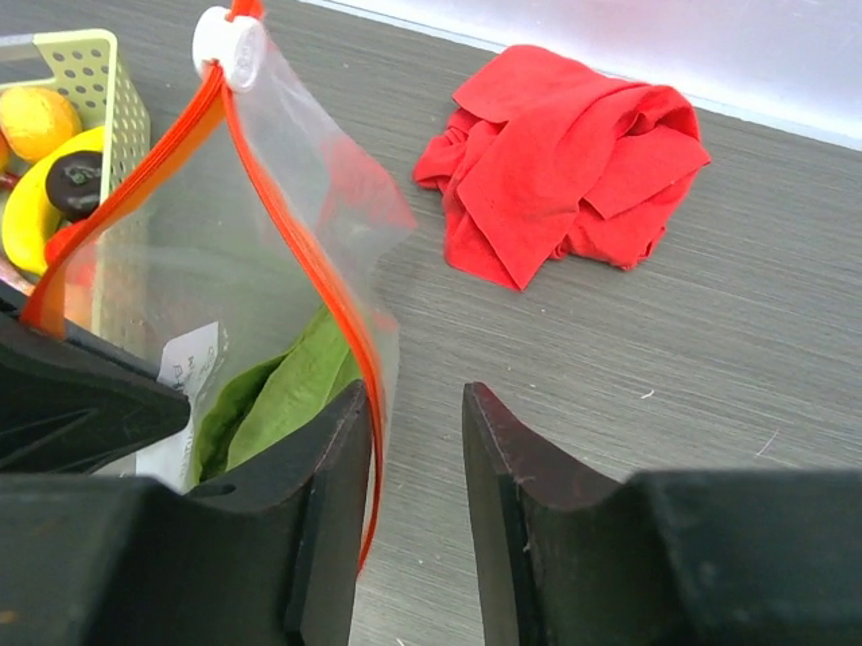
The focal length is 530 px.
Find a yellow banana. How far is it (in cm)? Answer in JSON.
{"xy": [31, 221], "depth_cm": 40.8}
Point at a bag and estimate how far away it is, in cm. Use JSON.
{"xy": [213, 268], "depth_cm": 43.4}
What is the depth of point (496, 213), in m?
0.405
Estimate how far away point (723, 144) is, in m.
0.497
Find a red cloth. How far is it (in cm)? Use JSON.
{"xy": [558, 160], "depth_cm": 37.6}
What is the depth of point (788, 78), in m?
0.496
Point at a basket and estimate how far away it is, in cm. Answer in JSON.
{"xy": [82, 59], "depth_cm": 43.4}
